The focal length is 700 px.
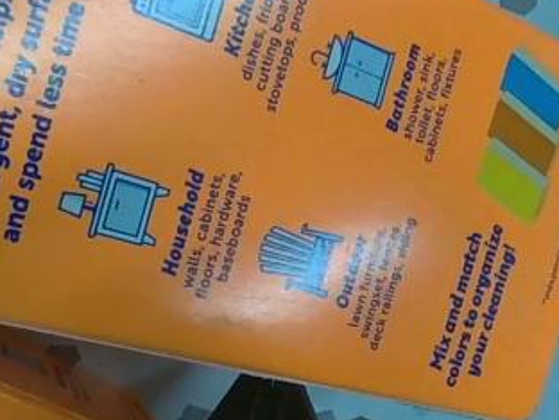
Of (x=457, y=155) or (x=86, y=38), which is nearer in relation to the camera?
(x=86, y=38)

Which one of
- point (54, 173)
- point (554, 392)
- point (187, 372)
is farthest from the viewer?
point (554, 392)

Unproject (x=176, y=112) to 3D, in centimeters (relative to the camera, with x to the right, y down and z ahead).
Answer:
(-1.4, -1.3, 10.0)

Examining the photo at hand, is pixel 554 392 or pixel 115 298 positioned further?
pixel 554 392

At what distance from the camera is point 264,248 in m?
0.105

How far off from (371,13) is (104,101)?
43mm

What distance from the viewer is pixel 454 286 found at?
0.384 ft

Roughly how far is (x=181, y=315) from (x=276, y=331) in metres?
0.015

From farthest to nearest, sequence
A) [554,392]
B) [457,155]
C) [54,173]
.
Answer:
[554,392] → [457,155] → [54,173]

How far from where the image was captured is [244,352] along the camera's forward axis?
105 millimetres

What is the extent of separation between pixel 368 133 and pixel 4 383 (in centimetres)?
7.3

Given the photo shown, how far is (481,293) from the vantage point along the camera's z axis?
0.391 ft

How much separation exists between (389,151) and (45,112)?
0.051 m

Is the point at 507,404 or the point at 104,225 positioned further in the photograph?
the point at 507,404

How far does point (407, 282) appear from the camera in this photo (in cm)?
11.4

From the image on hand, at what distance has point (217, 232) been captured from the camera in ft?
0.336

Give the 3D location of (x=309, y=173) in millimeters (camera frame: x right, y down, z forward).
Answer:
(5, -5, 107)

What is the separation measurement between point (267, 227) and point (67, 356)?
0.074 metres

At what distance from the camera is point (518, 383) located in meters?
0.124

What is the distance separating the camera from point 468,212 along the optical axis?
0.117 metres

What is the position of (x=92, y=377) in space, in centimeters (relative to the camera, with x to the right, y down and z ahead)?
(-4.2, 3.8, 15.6)

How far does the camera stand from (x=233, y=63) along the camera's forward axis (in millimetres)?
102
